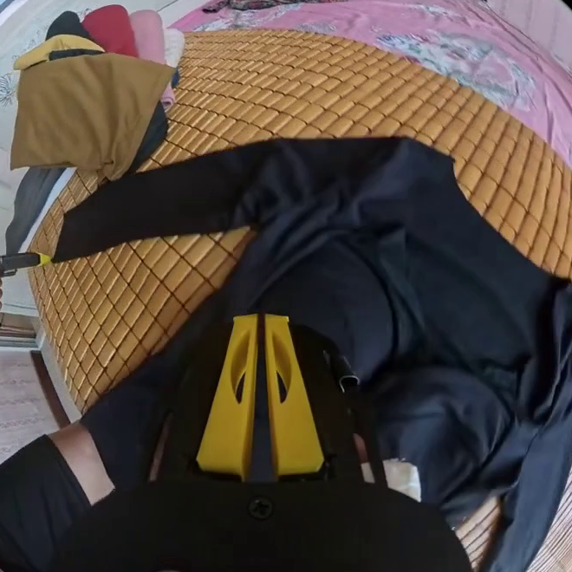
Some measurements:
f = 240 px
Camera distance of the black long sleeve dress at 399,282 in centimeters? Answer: 20 centimeters.
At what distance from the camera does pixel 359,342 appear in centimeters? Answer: 19 centimeters.
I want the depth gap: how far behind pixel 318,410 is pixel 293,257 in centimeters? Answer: 15 centimeters.
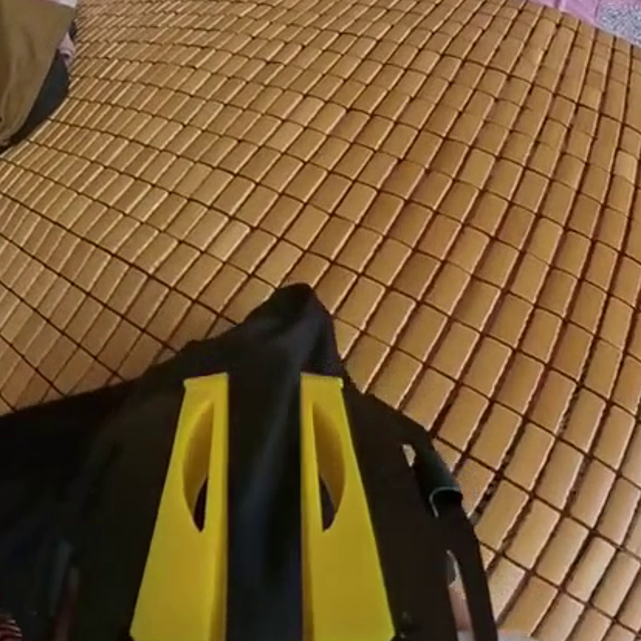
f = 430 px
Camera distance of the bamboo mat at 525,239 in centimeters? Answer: 30 centimeters.
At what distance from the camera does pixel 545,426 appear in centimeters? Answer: 24 centimeters.
